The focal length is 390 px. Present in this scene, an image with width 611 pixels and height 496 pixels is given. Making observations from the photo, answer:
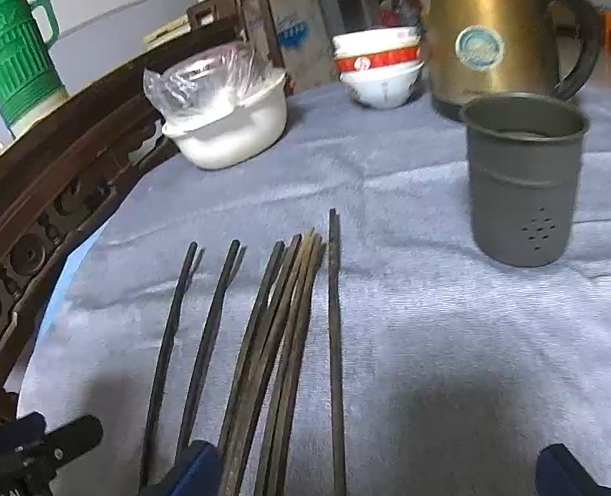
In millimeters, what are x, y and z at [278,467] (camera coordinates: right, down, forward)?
(-18, 115, 182)

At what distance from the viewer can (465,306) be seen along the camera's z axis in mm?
225

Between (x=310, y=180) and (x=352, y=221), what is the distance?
3.93 inches

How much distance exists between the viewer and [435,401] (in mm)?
186

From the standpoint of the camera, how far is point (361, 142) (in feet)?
1.47

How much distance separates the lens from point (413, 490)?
0.505 ft

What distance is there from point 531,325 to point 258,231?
9.93 inches

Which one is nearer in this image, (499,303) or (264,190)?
(499,303)

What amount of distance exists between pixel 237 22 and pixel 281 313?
2.909ft

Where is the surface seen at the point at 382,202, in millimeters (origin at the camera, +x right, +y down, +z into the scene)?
(67, -42, 340)

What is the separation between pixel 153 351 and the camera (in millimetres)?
293

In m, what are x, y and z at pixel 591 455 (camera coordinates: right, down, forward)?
(0.139, 0.097, 0.130)

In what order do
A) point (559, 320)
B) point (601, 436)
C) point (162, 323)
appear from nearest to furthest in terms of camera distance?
point (601, 436) < point (559, 320) < point (162, 323)

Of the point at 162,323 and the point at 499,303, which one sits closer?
the point at 499,303

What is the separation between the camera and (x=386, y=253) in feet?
0.93

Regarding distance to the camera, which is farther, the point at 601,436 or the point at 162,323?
the point at 162,323

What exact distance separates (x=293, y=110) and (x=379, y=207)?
1.190 ft

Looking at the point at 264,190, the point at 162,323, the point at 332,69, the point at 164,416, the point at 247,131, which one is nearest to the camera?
the point at 164,416

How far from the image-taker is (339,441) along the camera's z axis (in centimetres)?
18.5

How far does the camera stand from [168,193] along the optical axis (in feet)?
1.73

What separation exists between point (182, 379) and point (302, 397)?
0.324 feet

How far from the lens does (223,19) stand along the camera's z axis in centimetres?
81.2

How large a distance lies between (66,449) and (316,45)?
2.53 metres
